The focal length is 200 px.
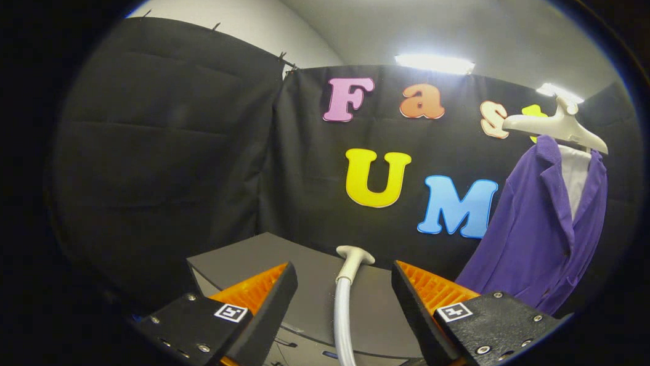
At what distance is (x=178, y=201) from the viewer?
27.44 inches

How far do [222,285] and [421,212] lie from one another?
79.0cm

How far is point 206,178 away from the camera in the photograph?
2.651ft

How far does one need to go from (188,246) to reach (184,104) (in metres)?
0.745

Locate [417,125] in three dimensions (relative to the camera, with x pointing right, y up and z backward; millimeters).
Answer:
(422, 303, -808)

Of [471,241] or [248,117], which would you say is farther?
[248,117]

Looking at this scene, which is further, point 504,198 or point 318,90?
point 318,90

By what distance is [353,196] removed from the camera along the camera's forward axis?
0.894 metres

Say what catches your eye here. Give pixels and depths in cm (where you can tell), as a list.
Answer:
- purple jacket [535,239]
- white hanger [560,125]
- grey table [313,294]: 32.1 cm
- white shirt [575,177]

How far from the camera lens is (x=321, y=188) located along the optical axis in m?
0.946

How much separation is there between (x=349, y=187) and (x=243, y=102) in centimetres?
74.9

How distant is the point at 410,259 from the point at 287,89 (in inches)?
48.25

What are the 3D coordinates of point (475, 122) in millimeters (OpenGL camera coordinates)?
(710, 321, -696)

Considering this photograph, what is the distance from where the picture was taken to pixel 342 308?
23.6 cm

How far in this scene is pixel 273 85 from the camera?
107.3 centimetres

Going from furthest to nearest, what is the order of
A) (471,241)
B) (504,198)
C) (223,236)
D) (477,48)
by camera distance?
(477,48), (223,236), (471,241), (504,198)

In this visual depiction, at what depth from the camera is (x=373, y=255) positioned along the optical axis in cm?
84.7

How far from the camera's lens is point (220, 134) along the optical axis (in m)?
0.835
